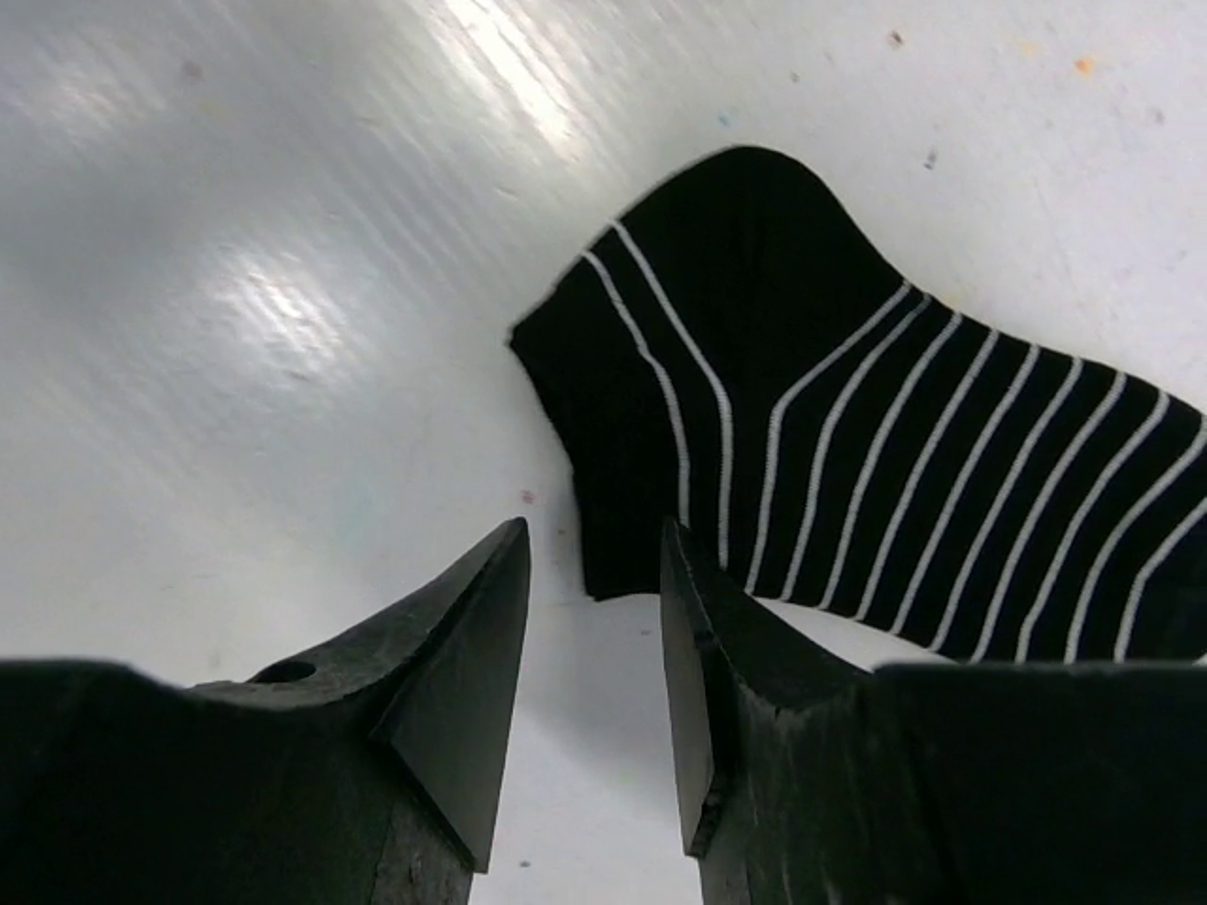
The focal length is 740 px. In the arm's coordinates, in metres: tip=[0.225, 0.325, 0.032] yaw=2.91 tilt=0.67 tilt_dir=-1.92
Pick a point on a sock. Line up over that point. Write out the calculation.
Sock: pixel (945, 481)
Where the gripper would land: (587, 507)
Error right in the image ≈ 0.085 m
Error up in the image ≈ 0.005 m
Image right, in the arm's axes = (cos(yaw), sin(yaw)) = (cos(2.91), sin(2.91)) = (-0.973, 0.230)
Image up, in the arm's axes = (-sin(yaw), cos(yaw)) = (-0.230, -0.973)
Move = error right × image right + error up × image up = 0.085 × (-0.973, 0.230) + 0.005 × (-0.230, -0.973) = (-0.084, 0.015) m
Target = tip + move = (0.225, 0.325) + (-0.084, 0.015) = (0.141, 0.340) m
Length of the move = √((-0.084)² + 0.015²) = 0.085 m
Already lined up (within 0.02 m)? 0.085 ≥ 0.02, so no
